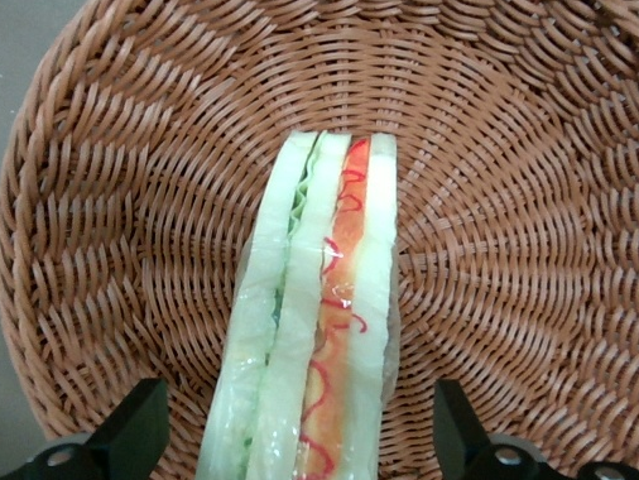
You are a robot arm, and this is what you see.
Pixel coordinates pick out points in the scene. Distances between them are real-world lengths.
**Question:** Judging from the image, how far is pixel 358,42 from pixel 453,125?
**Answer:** 5.7 centimetres

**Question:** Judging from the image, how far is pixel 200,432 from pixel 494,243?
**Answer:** 16.8 centimetres

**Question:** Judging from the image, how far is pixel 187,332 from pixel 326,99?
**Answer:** 12.9 centimetres

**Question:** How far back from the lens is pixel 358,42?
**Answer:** 21.7 centimetres

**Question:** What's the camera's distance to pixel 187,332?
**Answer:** 24.1 centimetres

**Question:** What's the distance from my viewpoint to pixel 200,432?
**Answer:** 24.3 centimetres

